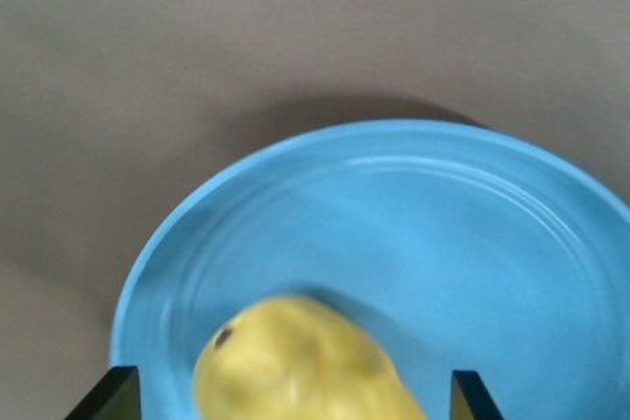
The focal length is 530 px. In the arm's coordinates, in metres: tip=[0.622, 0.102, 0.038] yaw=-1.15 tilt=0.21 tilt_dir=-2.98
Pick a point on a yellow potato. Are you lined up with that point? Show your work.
Yellow potato: pixel (308, 411)
Going straight down, the gripper lands at: (300, 379)
Error right in the picture ≈ 0.004 m
Error up in the picture ≈ -0.002 m
Picture right, in the arm's axes = (cos(yaw), sin(yaw)) = (cos(-1.15), sin(-1.15)) = (0.408, -0.913)
Picture up, in the arm's axes = (-sin(yaw), cos(yaw)) = (0.913, 0.408)
Move = error right × picture right + error up × picture up = 0.004 × (0.408, -0.913) + (-0.002) × (0.913, 0.408) = (0.000, -0.004) m
Target = tip + move = (0.622, 0.102) + (0.000, -0.004) = (0.622, 0.098) m
Distance to move = √(0.000² + (-0.004)²) = 0.004 m
Lined up (within 0.02 m)? 0.004 < 0.02, so yes
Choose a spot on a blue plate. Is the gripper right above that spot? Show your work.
Blue plate: pixel (465, 246)
Going straight down, the gripper lands at: (300, 379)
Error right in the picture ≈ 0.056 m
Error up in the picture ≈ 0.029 m
Picture right, in the arm's axes = (cos(yaw), sin(yaw)) = (cos(-1.15), sin(-1.15)) = (0.408, -0.913)
Picture up, in the arm's axes = (-sin(yaw), cos(yaw)) = (0.913, 0.408)
Move = error right × picture right + error up × picture up = 0.056 × (0.408, -0.913) + 0.029 × (0.913, 0.408) = (0.049, -0.039) m
Target = tip + move = (0.622, 0.102) + (0.049, -0.039) = (0.671, 0.063) m
Distance to move = √(0.049² + (-0.039)²) = 0.063 m
Lined up (within 0.02 m)? 0.063 ≥ 0.02, so no
